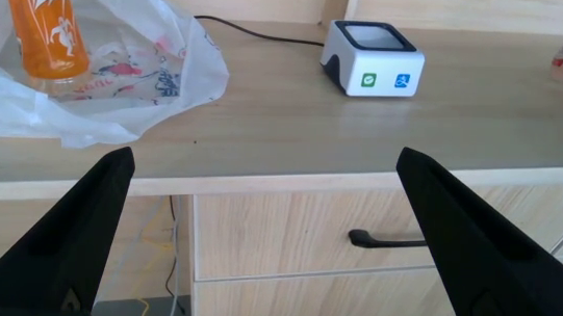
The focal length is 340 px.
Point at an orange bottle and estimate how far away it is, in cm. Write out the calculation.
Position in the image: (54, 56)
Edges: (19, 39), (77, 26)
Apparent span = √((77 - 19)² + (39 - 26)²) = 59 px
Actual span ≈ 6.0 cm
Depth = focal length · actual span / apparent span = 340 · 6.0 / 59 = 34.6 cm
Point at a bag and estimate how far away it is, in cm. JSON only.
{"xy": [158, 70], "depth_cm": 44.0}
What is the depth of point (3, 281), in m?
0.071
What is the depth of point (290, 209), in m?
0.325
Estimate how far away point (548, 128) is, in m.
0.400
